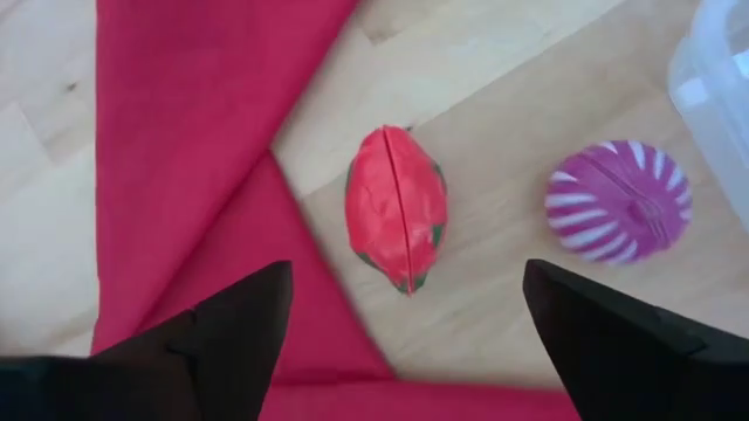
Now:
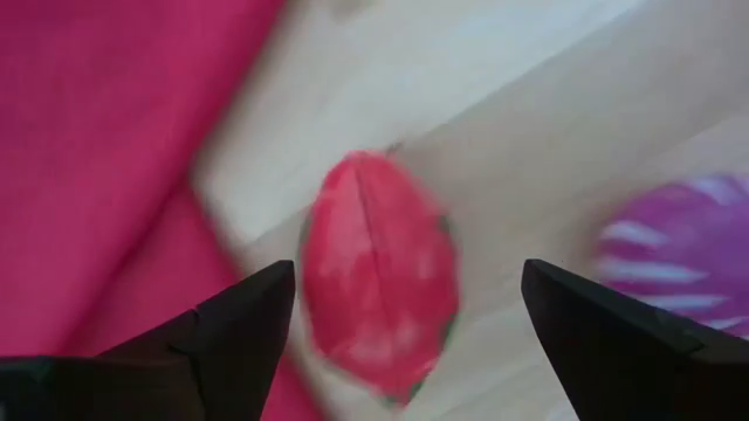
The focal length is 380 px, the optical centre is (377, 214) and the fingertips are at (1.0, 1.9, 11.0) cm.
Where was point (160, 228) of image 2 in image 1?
[252, 180]
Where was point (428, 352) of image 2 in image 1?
[429, 248]
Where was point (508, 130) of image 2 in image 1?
[487, 115]
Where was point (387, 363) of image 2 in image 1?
[400, 254]
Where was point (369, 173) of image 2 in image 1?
[393, 137]
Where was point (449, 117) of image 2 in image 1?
[447, 107]
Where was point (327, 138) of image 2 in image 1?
[363, 122]
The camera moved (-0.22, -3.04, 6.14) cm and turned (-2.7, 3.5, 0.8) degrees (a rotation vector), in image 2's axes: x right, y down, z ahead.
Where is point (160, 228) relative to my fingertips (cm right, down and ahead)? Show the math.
Same point in image 1: (252, 180)
Lens distortion: small
Corrected for the turn = (252, 180) rotated by (2.7, -3.5, -0.8) degrees = (224, 163)
Shift in y = 163 − 228 = -65 px
Pixels from centre = 163 − 214 = -51 px
Depth = (focal length × move down − pixels from centre × move ahead) / shift = (380 × (-3.04) − (-51) × 6.14) / (-65) = (-1155.2 − (-313.14)) / (-65) = -842.06 / (-65) = 13.0 cm
Right of the camera = (x − centre x) × depth / focal length = (160 − 377) × 13.0 / 380 = -7.4 cm
Down from the camera = (y − centre y) × depth / focal length = (228 − 214) × 13.0 / 380 = 0.5 cm
Offset = (right, down, depth) − fingertips = (-7.4, 0.5, 13.0) − (1.0, 1.9, 11.0) = (-8.4, -1.4, 2.0) cm
Between the fingers? no
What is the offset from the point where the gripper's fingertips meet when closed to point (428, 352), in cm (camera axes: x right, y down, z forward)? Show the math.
Same point in image 1: (429, 248)
Lens distortion: small
Corrected for the turn = (429, 248) rotated by (2.7, -3.5, -0.8) degrees = (406, 229)
Shift in y = 229 − 352 = -123 px
Pixels from centre = 229 − 214 = 15 px
Depth = (focal length × move down − pixels from centre × move ahead) / shift = (380 × (-3.04) − 15 × 6.14) / (-123) = (-1155.2 − 92.1) / (-123) = -1247.3 / (-123) = 10.1 cm
Right of the camera = (x − centre x) × depth / focal length = (428 − 377) × 10.1 / 380 = 1.4 cm
Down from the camera = (y − centre y) × depth / focal length = (352 − 214) × 10.1 / 380 = 3.7 cm
Offset = (right, down, depth) − fingertips = (1.4, 3.7, 10.1) − (1.0, 1.9, 11.0) = (0.4, 1.8, -0.9) cm
Between the fingers? maybe
